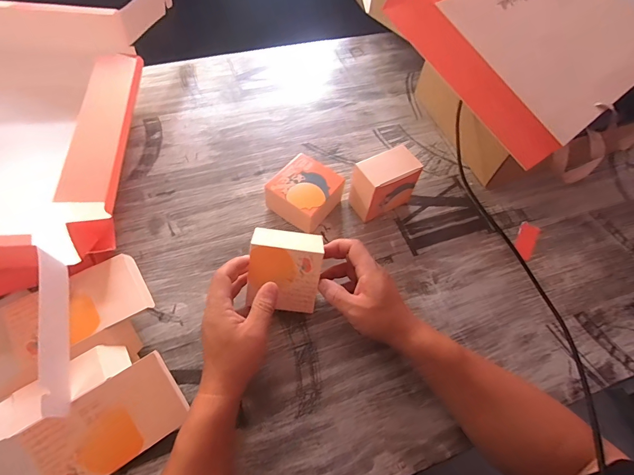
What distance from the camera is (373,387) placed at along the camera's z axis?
0.433 metres

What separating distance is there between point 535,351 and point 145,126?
2.327 feet

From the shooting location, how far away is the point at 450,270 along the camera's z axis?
52.0cm

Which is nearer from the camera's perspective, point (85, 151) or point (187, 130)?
point (85, 151)

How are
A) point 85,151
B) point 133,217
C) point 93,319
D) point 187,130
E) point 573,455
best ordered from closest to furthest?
point 573,455 < point 93,319 < point 85,151 < point 133,217 < point 187,130

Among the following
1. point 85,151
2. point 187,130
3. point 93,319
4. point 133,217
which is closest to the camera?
point 93,319

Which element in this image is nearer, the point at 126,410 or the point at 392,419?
the point at 126,410

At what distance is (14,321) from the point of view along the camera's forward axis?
39.1 centimetres

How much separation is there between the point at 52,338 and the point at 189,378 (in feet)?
0.492

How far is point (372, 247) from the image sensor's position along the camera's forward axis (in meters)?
0.534

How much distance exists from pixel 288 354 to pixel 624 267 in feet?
1.745

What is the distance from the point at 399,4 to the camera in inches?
21.33

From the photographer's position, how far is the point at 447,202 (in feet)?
1.925

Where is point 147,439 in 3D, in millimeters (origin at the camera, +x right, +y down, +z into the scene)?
(-178, 212, 372)

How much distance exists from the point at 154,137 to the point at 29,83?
22.9 centimetres

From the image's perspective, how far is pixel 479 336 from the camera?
1.553 ft

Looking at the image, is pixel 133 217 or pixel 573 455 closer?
pixel 573 455

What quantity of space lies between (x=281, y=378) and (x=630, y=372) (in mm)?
456

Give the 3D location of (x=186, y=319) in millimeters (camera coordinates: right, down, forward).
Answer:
(-170, 107, 461)

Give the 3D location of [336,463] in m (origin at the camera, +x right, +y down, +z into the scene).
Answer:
(0.021, 0.249, 0.391)

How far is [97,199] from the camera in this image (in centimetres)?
43.4

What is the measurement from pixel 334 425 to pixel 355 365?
0.072 m

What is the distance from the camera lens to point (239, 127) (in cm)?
64.2
